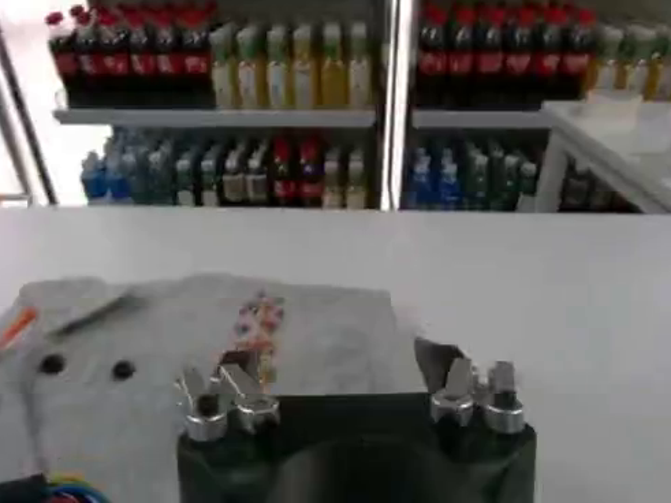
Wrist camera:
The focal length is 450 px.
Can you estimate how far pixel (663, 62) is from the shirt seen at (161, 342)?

134.1 centimeters

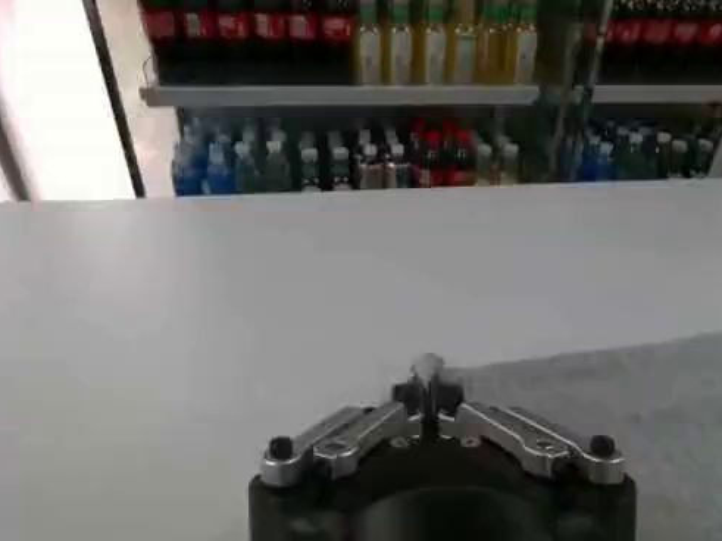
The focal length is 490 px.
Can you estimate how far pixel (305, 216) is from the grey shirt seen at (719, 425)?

29.1 centimeters

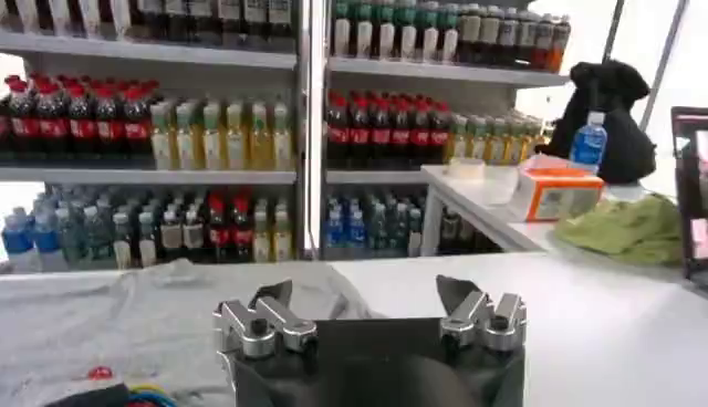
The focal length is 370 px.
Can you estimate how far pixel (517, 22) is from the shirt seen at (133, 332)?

139.1 centimeters

